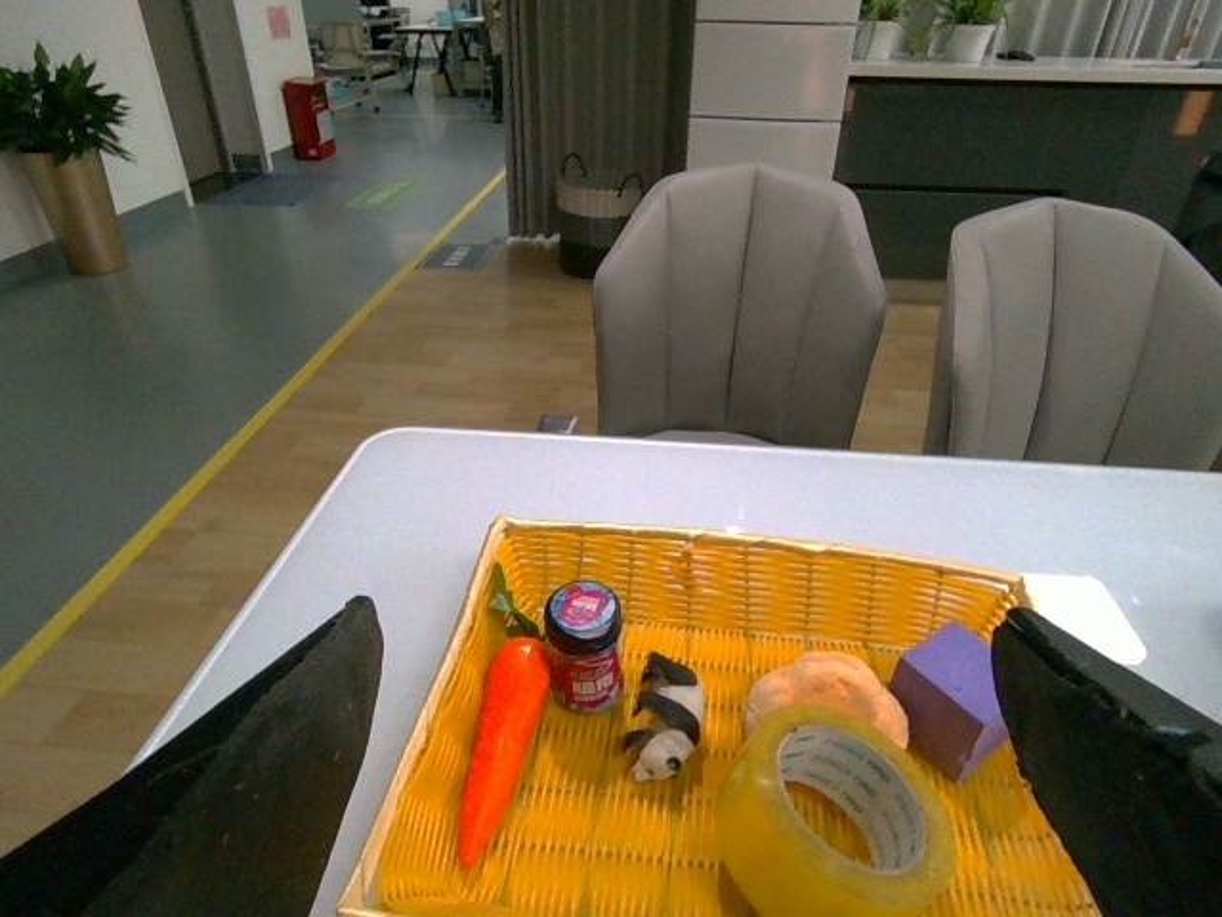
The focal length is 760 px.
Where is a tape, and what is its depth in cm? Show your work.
Location: (764, 866)
Endpoints: (716, 810), (951, 810)
Apparent size = 951 - 716 = 235 px
Actual size: about 11.9 cm
Distance from the camera = focal length * actual size / apparent size = 760 * 11.9 / 235 = 38.5 cm
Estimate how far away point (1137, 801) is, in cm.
7.5
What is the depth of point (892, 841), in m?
0.394
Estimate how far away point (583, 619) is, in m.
0.449
